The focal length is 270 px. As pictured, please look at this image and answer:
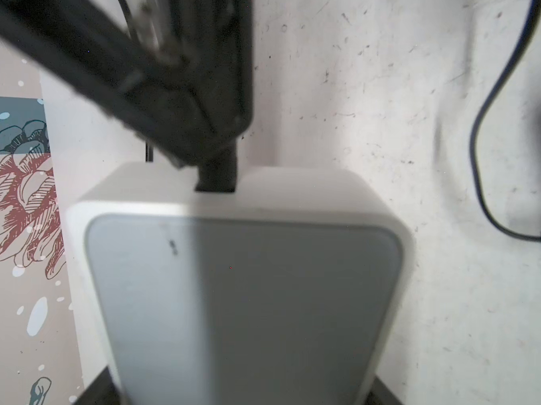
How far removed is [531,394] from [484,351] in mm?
18

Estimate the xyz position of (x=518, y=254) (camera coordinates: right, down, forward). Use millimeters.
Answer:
(92, 18, 115)

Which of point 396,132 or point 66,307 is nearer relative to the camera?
point 396,132

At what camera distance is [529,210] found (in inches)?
4.40

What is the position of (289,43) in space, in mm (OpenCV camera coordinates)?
(9, -82, 152)

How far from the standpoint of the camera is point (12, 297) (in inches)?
16.18

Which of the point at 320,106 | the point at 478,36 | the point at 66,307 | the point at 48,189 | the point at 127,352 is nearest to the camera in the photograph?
the point at 127,352

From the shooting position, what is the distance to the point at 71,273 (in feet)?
1.407

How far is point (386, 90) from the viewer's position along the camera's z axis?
0.428 ft

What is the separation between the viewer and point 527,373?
0.119m

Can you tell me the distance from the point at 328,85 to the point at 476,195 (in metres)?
0.078

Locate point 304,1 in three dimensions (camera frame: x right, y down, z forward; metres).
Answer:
(0.017, -0.098, 0.144)

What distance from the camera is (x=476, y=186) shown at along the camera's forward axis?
11.9cm

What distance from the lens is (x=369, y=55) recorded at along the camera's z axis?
13.2 cm

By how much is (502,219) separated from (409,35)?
7.8cm

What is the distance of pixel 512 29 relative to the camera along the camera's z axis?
0.107 m

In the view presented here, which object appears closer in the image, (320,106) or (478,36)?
(478,36)

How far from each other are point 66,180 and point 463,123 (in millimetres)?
474

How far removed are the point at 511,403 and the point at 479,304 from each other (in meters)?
0.039

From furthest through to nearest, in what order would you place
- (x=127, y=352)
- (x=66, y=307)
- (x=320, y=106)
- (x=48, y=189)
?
(x=66, y=307), (x=48, y=189), (x=320, y=106), (x=127, y=352)

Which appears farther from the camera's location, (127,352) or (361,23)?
(361,23)

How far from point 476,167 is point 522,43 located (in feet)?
0.134

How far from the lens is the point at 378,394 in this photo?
75 millimetres
